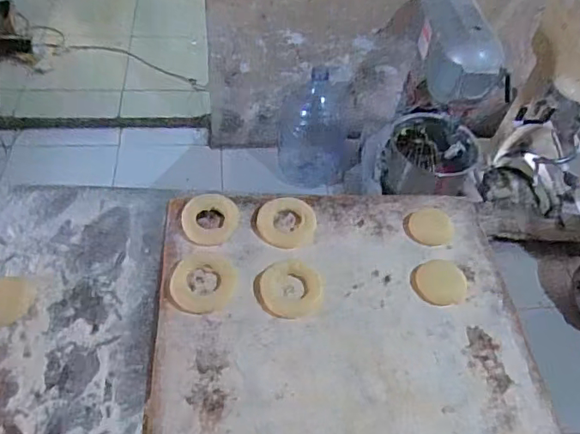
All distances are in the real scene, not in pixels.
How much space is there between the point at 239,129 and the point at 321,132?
338 mm

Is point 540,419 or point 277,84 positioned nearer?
point 540,419

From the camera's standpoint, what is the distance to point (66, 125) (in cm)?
216.4

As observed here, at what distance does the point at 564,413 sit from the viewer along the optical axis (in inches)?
66.70

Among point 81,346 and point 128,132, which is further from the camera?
point 128,132

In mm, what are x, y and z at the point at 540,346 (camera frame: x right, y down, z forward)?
(849, 440, 1722)

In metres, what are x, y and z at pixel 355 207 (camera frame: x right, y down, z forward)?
(0.090, -0.012, 0.704)

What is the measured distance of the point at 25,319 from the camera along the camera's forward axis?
564 mm

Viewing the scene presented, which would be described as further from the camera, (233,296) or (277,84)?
(277,84)

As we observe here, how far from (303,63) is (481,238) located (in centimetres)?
131.8

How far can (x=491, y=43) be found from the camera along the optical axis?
4.730 feet

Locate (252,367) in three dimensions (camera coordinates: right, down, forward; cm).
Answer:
(-4.0, 16.1, 54.3)

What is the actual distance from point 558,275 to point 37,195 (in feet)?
5.944

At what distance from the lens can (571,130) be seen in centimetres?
181.2

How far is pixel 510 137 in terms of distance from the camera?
1.901 m

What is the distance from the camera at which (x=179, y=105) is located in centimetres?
221.1

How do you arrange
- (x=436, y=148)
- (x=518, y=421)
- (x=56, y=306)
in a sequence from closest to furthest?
(x=518, y=421) < (x=56, y=306) < (x=436, y=148)

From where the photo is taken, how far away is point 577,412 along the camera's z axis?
5.437 feet

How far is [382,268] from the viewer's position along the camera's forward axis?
638 mm

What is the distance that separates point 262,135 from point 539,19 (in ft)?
3.464

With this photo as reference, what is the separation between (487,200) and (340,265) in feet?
4.477

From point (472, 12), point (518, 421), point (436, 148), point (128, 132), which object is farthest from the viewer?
point (128, 132)

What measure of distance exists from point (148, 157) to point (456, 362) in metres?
1.703
